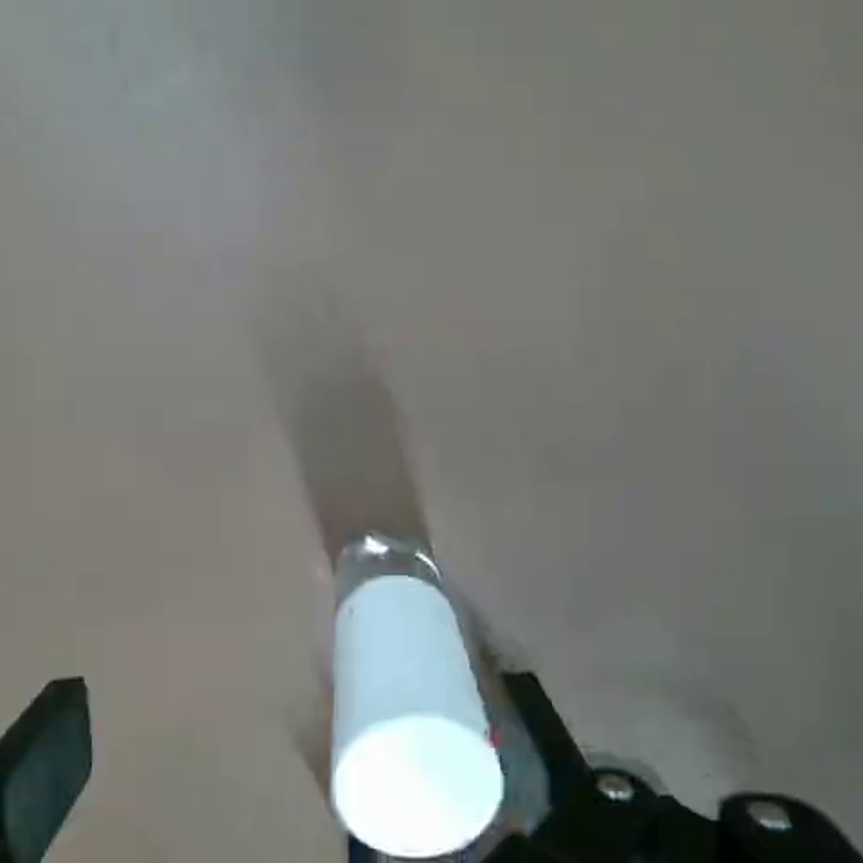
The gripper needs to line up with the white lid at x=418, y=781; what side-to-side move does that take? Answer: Estimate: 0.035 m right.
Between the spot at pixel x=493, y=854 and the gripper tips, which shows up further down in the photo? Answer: The spot at pixel x=493, y=854 is further down in the photo.
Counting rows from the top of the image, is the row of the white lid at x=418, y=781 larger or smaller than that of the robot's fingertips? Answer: The row number is larger for the white lid at x=418, y=781.
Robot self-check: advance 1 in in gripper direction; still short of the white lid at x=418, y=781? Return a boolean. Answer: True
